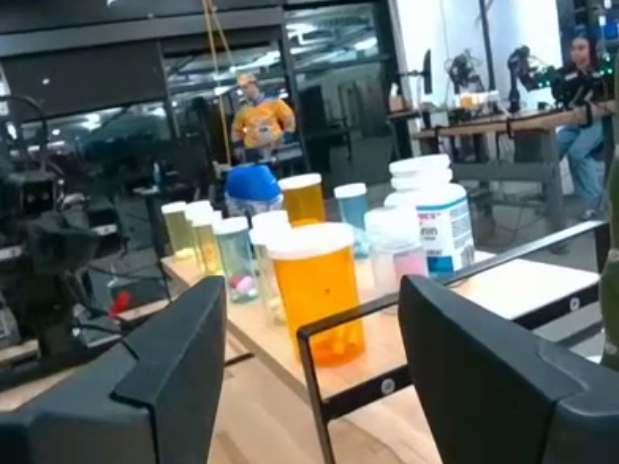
The depth at the surface at 577,160 is 3.46 m.
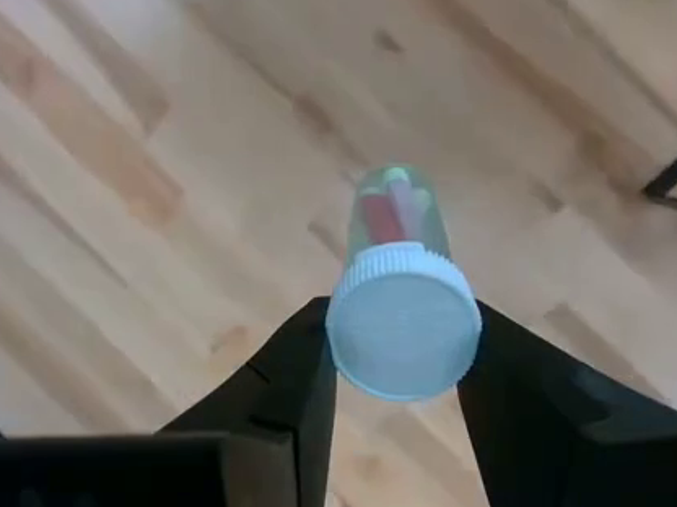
The depth at the surface at 516,208 is 0.34 m.
